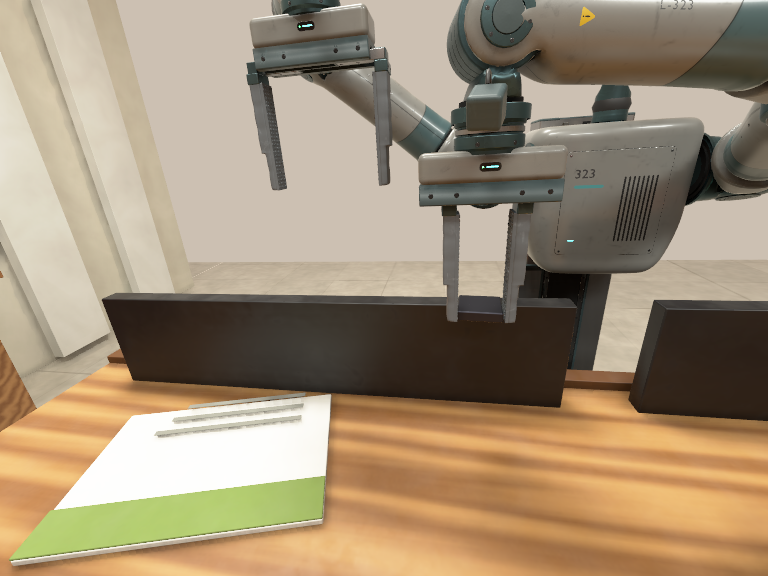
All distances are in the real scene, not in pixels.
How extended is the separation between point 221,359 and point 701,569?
619 mm

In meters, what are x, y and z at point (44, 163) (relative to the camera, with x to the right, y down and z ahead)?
(-2.349, -0.862, 2.339)

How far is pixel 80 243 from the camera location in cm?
257.6

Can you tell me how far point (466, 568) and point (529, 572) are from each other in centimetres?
5.5

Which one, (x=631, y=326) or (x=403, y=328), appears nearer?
(x=403, y=328)

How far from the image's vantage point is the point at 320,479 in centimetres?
38.7

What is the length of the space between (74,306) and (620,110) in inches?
127.33

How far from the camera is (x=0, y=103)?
6.573 feet

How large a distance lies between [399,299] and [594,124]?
1.679 feet

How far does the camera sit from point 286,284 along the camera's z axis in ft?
11.981

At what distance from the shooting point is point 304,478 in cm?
39.0

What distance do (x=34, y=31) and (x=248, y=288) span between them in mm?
2362

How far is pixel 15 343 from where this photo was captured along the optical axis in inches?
86.17

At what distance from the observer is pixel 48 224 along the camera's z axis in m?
2.253

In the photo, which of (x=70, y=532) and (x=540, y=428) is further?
(x=540, y=428)

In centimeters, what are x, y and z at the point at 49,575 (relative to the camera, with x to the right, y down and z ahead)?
(-31.6, 27.2, 32.0)

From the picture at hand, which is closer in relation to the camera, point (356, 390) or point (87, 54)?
point (356, 390)

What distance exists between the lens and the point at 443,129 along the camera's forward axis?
26.56 inches

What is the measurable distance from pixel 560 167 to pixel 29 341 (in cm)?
323.7

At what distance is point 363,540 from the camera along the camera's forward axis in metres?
0.334

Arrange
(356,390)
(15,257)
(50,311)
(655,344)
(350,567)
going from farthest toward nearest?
(50,311) > (15,257) > (356,390) > (655,344) > (350,567)

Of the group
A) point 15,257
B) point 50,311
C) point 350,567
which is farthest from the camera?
point 50,311

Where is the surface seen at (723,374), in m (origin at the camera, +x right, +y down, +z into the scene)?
(0.433, 0.110, 0.431)
